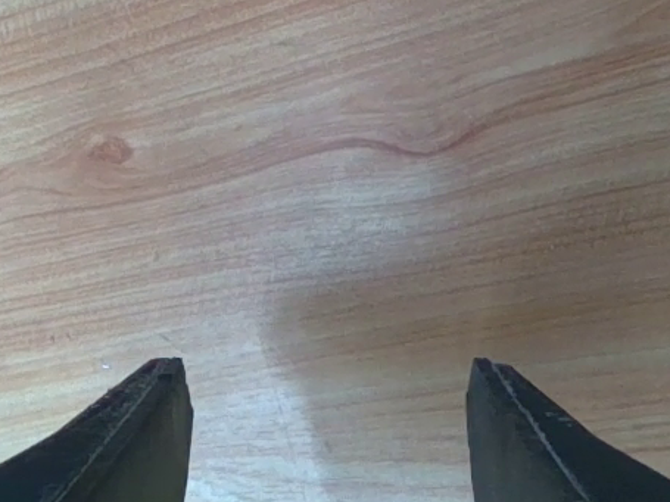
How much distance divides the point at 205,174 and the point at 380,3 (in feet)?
0.141

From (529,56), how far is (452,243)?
0.032m

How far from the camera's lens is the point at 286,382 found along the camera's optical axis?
16.9 centimetres

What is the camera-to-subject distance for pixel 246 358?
171 millimetres

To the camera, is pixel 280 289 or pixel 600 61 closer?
pixel 600 61

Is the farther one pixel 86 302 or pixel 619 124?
pixel 86 302

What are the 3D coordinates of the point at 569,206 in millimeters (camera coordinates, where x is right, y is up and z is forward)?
(36, 7, 148)

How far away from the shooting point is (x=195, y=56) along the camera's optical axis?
0.549 feet

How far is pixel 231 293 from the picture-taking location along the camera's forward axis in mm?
171

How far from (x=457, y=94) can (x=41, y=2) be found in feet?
0.265

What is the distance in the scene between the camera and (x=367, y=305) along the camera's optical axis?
0.162 metres

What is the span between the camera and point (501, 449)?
117 millimetres

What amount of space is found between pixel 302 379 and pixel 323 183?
0.114ft

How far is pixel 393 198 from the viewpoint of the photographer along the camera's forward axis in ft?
0.518

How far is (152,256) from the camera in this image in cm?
17.6

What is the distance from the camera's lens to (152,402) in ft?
0.405

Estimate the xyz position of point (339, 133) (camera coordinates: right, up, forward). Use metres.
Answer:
(0.001, 0.020, 0.160)

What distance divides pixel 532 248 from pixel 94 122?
83 millimetres

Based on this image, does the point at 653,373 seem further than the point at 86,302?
No

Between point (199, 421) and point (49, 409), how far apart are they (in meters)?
0.034

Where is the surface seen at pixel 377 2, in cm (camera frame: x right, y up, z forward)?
(0.7, 4.0, 15.5)
